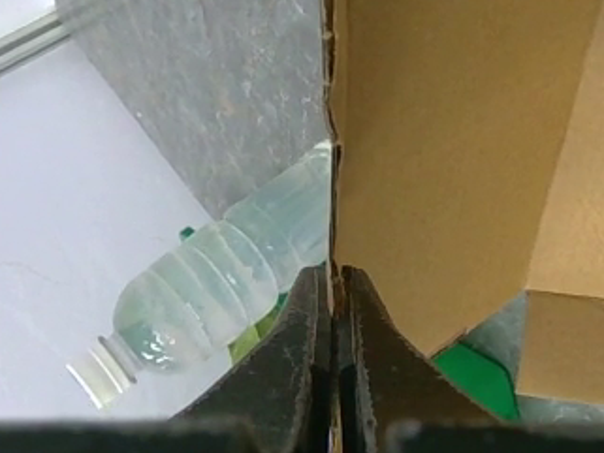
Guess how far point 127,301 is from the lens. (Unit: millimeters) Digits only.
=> 405
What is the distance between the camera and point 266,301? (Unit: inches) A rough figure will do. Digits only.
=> 17
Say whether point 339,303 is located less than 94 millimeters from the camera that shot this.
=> no
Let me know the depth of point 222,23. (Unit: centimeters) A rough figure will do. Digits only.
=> 50
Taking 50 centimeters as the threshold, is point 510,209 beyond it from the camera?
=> no
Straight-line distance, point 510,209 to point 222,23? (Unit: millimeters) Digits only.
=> 339
